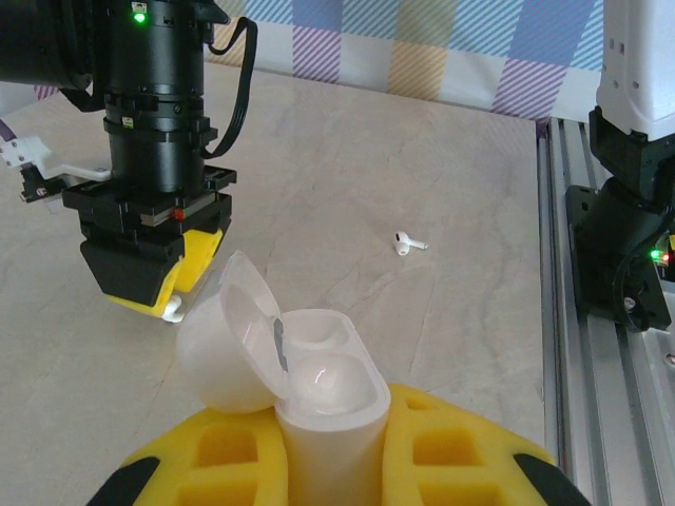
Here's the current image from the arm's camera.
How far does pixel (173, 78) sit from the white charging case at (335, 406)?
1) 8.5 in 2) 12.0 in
1) 8.5 in
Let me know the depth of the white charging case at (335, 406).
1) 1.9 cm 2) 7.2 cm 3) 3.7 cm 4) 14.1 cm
2) 7.2 cm
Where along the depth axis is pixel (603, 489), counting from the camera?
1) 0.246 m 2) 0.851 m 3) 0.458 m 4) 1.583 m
1) 0.246 m
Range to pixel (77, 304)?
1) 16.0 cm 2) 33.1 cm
2) 33.1 cm
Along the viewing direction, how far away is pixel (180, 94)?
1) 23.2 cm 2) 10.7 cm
1) 23.2 cm
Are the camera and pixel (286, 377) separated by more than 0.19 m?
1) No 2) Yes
1) No
